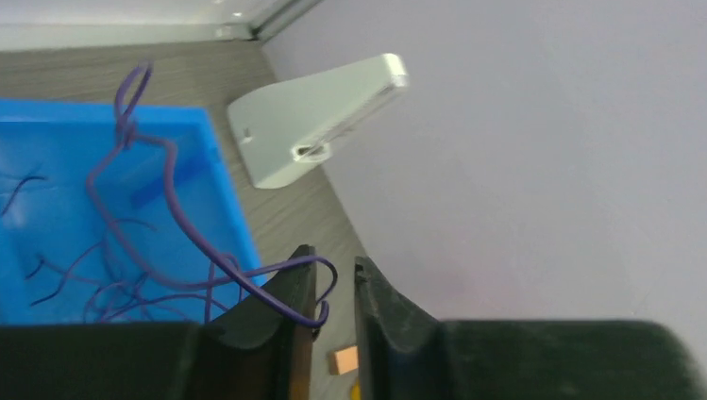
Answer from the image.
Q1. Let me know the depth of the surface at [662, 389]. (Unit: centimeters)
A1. 3.1

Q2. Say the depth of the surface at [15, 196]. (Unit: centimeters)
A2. 26.2

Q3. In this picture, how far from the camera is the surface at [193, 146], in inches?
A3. 11.4

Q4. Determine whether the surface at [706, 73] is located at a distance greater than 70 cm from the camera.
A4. no

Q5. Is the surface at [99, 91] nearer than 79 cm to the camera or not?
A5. yes

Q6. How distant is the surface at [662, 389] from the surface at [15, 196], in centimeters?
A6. 33.9

